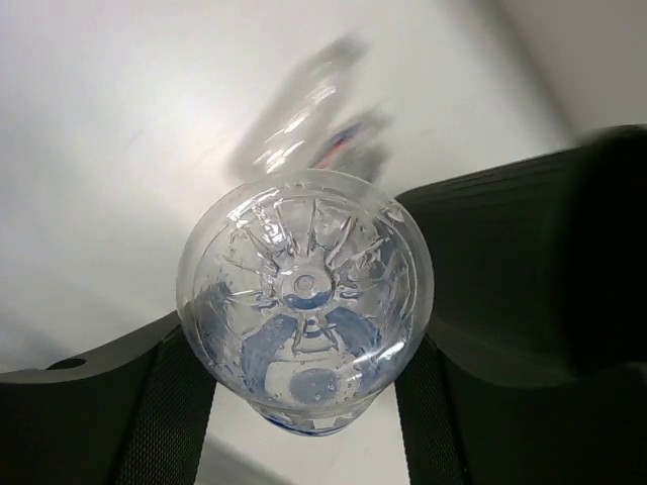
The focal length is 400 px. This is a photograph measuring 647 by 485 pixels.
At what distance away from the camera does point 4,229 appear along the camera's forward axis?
34.7cm

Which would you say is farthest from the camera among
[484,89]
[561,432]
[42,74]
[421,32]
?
[484,89]

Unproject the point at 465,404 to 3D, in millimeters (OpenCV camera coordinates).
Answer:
(24, 26, 66)

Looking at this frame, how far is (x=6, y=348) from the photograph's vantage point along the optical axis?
0.355 metres

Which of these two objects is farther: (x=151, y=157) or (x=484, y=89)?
(x=484, y=89)

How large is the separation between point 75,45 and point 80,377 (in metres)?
0.406

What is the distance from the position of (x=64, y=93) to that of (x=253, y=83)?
18.0cm

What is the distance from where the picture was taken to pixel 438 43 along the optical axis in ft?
1.735

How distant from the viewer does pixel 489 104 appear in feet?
1.884

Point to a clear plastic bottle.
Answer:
[305, 304]

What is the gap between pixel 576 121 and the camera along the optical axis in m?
0.658

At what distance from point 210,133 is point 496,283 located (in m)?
0.316

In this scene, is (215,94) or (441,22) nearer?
(215,94)

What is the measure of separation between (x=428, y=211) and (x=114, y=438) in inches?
16.12

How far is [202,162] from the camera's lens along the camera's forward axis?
41.4 cm

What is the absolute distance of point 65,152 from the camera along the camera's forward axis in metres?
0.362

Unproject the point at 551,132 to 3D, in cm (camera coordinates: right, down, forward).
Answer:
(36.8, -18.7, 63.5)

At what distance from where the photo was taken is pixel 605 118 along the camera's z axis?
628mm
